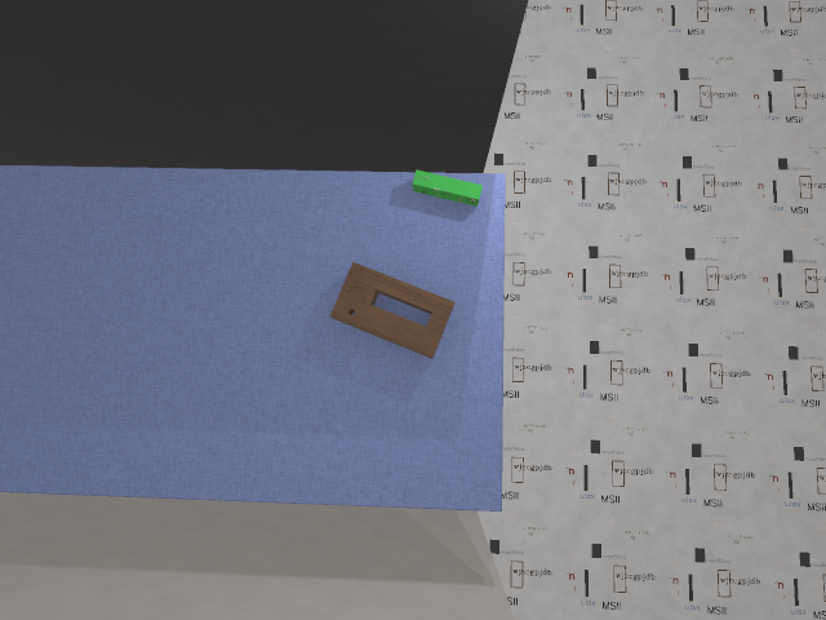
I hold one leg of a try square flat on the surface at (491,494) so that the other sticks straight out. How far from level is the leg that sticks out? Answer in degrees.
Around 90 deg
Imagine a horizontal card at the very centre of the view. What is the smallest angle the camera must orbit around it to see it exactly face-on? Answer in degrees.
Around 7 deg
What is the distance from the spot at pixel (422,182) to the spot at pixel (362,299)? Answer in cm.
Around 25 centimetres
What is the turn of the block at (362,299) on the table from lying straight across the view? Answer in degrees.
Around 22 deg
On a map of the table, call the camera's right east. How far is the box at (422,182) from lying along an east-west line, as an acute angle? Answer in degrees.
Around 14 deg
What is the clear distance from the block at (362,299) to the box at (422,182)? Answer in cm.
Around 18 centimetres
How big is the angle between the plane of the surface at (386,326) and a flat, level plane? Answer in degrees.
Around 0 deg
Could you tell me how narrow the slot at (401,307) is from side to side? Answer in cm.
Around 3 centimetres
